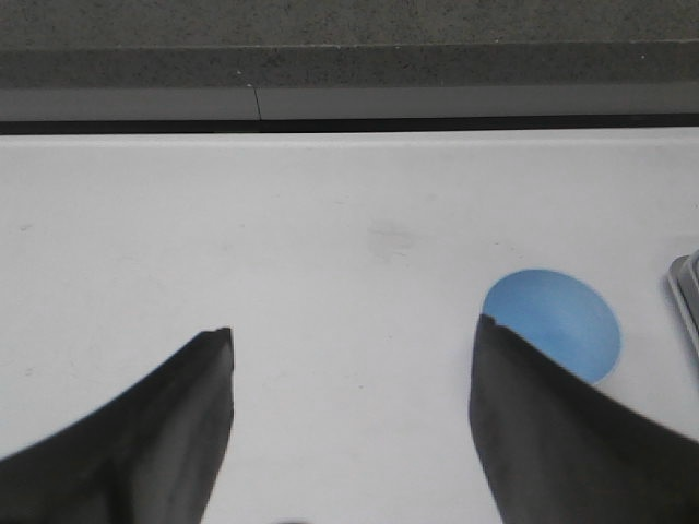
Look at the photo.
The spot at pixel (639, 324) has a depth from the camera of 38.7 centimetres.
Looking through the camera, the spot at pixel (126, 329) is about 39.4 centimetres away.
From the viewpoint of this photo, the spot at pixel (128, 57) is 45.6 centimetres away.
Comparing the spot at pixel (253, 335) with the spot at pixel (591, 441), the object at greater depth is the spot at pixel (253, 335).
